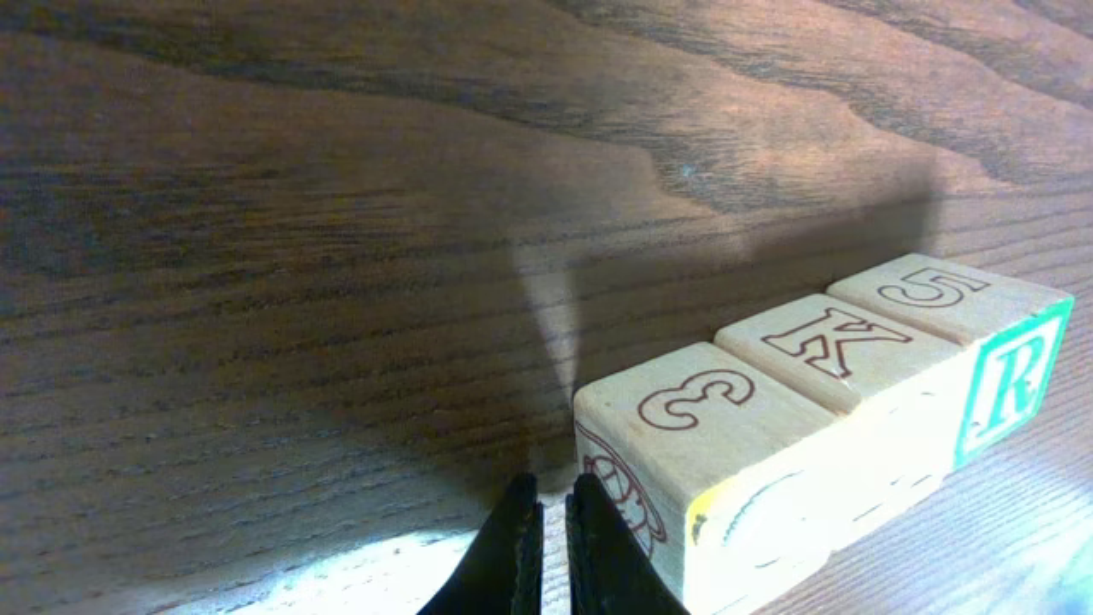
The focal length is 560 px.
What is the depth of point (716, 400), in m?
0.086
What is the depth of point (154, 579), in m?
0.072
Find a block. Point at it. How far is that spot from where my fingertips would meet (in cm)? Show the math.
Where the fingertips would meet: at (545, 504), depth ≈ 9.5 cm
Block: at (993, 313), depth ≈ 9.9 cm
Forward = object depth - fingertip depth = 9.9 - 9.5 = 0.4 cm
Right of the fingertips ≈ 8.0 cm
Down from the fingertips ≈ -3.3 cm
Distance = √(forward² + right² + down²) = √(0.4² + 8.0² + (-3.3)²) = 8.7 cm
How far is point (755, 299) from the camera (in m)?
0.108
